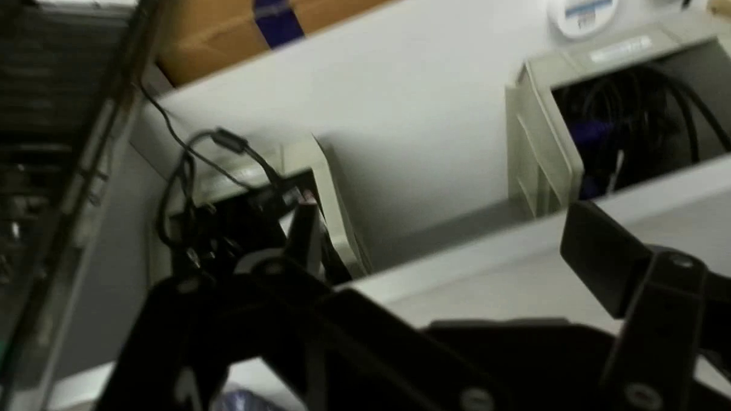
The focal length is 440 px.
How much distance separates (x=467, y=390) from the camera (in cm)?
6.8

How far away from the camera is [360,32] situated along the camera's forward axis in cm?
48.2

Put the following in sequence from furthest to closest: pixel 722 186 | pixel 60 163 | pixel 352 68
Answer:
pixel 352 68
pixel 60 163
pixel 722 186

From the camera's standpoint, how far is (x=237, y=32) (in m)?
0.566

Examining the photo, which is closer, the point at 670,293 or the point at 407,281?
the point at 670,293

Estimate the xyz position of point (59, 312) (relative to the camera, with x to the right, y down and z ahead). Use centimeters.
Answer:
(-20.8, 7.3, 30.7)

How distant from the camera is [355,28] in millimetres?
479

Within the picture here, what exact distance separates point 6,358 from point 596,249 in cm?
32.0

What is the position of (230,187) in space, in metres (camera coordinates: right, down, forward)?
(-0.149, -0.020, 0.495)

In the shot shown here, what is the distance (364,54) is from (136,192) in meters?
0.293

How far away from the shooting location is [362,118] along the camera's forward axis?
550 millimetres

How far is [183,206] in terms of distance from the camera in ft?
1.606

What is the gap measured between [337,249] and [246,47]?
31.8cm

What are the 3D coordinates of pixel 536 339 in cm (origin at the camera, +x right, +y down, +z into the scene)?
(3.5, 2.8, 9.0)

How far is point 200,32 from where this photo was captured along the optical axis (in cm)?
56.9

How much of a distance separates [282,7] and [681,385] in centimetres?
58.6

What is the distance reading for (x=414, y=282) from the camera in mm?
250

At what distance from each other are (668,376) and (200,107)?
521mm

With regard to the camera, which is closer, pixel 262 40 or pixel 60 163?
pixel 60 163

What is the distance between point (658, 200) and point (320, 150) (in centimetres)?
34.5

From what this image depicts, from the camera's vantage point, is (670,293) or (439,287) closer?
(670,293)

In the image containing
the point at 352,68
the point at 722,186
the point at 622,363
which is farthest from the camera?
the point at 352,68

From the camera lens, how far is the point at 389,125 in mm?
560
